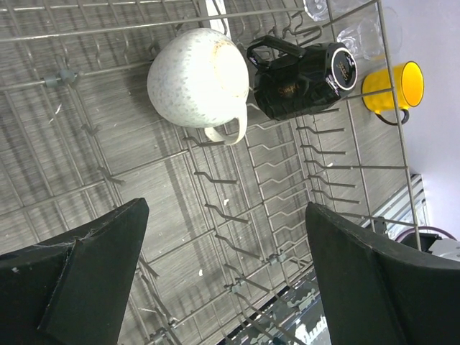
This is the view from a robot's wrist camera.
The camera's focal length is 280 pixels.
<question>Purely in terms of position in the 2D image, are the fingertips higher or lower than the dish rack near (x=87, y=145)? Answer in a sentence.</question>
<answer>In the 2D image, the fingertips appear lower than the dish rack near (x=87, y=145).</answer>
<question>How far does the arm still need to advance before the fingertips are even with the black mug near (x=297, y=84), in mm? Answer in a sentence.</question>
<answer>The along-axis distance from the fingertips to the black mug near (x=297, y=84) works out to 206 millimeters.</answer>
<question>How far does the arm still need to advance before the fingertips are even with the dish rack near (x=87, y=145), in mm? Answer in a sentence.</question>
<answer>The along-axis distance from the fingertips to the dish rack near (x=87, y=145) works out to 142 millimeters.</answer>
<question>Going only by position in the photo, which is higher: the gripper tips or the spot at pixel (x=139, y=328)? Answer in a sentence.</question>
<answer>In the photo, the gripper tips appear higher than the spot at pixel (x=139, y=328).</answer>
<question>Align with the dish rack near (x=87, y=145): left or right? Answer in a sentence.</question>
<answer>From the hand's current position, the dish rack near (x=87, y=145) is to the left.</answer>
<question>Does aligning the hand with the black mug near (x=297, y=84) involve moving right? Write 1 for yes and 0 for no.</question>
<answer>1</answer>
